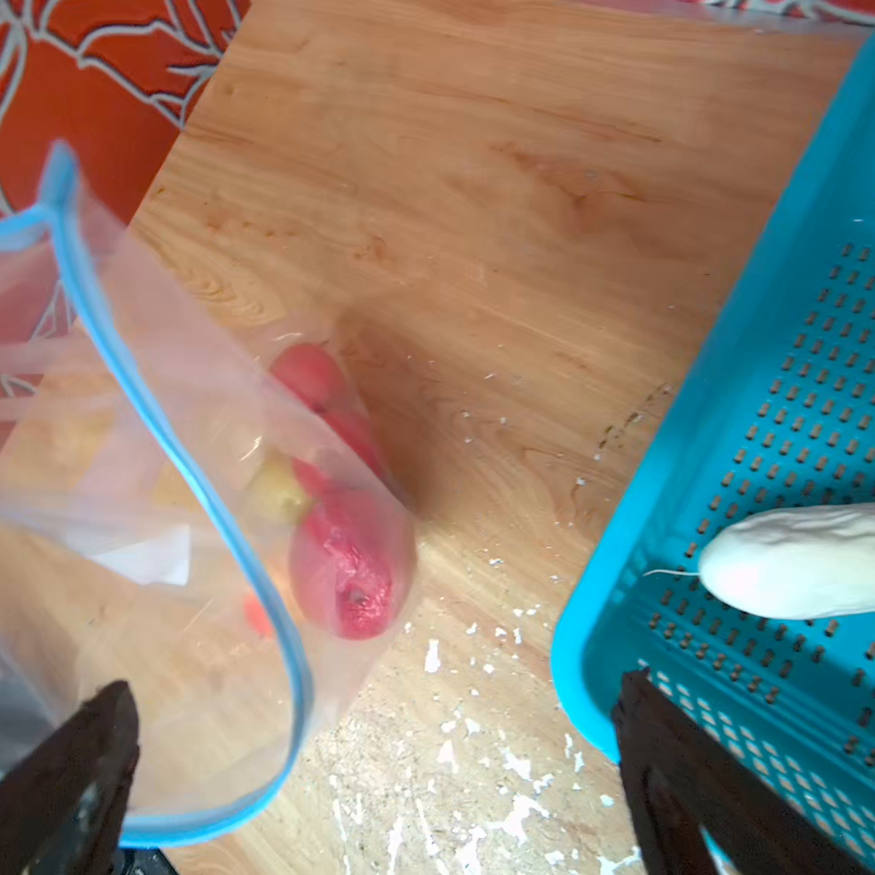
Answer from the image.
Operator: do i go right to grab the basket at pixel column 862, row 387? True or false?
Robot: true
Operator: Is the basket at pixel column 862, row 387 beyond where the jaws end up after a 16 centimetres advance along their pointing direction? True or false?
Robot: true
